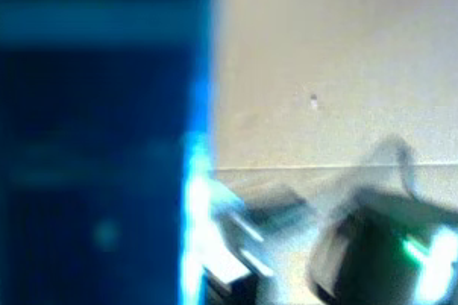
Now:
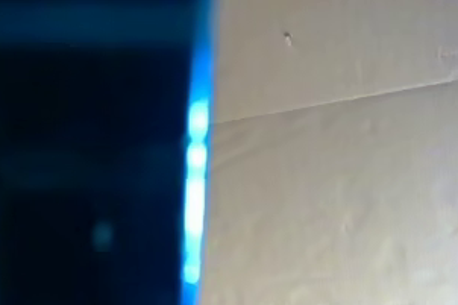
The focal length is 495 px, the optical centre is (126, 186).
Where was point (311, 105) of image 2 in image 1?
[328, 166]
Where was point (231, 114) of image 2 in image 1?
[251, 163]
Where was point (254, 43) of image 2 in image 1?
[281, 101]
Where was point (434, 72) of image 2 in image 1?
[446, 153]
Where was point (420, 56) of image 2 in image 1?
[435, 137]
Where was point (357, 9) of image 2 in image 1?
[381, 85]
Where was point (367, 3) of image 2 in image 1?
[392, 81]
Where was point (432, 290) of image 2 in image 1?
out of view
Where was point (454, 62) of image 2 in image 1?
out of view
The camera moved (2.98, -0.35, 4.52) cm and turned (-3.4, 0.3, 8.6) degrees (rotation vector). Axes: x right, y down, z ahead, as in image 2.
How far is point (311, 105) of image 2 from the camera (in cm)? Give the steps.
Same point in image 1: (328, 166)
Lens distortion: small
With the camera's turn undone = (328, 166) rotated by (3.4, -0.3, -8.6) degrees = (319, 107)
Parallax in x = 319 - 311 = 8 px, too small to triangulate
Depth ≈ 80.6 cm
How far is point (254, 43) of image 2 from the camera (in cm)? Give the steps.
Same point in image 1: (281, 101)
Lens distortion: small
With the camera's turn undone = (281, 101) rotated by (3.4, -0.3, -8.6) degrees = (263, 48)
Parallax in x = 263 - 254 = 9 px, too small to triangulate
Depth ≈ 81.0 cm
